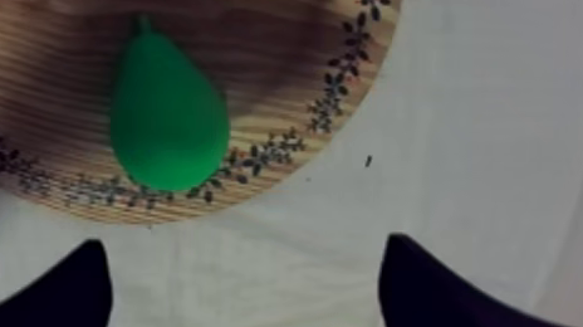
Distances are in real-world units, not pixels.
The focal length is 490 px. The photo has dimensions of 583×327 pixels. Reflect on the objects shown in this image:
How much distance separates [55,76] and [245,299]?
0.653 feet

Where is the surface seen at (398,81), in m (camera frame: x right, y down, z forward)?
(0.069, -0.052, 0.306)

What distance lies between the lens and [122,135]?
0.222 m

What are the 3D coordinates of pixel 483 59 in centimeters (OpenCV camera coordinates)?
(13.5, -7.1, 31.9)

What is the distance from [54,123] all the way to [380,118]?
7.85 inches

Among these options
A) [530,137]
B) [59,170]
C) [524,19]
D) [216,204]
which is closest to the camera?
[59,170]

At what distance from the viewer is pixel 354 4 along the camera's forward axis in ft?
0.887

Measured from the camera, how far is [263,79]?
0.275m

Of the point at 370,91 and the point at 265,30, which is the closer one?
the point at 265,30

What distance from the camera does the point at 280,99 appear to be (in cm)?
28.0

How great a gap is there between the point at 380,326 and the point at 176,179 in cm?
24.5

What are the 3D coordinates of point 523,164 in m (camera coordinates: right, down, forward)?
(0.190, 0.002, 0.368)

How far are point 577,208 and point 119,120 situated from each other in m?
0.414

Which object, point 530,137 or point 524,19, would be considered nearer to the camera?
point 524,19

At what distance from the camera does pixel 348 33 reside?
0.275 metres

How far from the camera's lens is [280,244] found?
0.328 m

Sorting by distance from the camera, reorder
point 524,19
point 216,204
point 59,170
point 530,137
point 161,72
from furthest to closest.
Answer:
point 530,137, point 524,19, point 216,204, point 59,170, point 161,72

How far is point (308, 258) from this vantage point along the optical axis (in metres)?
0.339

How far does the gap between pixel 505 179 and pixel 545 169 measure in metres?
0.048

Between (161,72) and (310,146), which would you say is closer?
(161,72)

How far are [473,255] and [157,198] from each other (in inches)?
10.46

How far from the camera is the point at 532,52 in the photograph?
32.9cm

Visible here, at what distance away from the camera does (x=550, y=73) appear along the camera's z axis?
34.2 cm
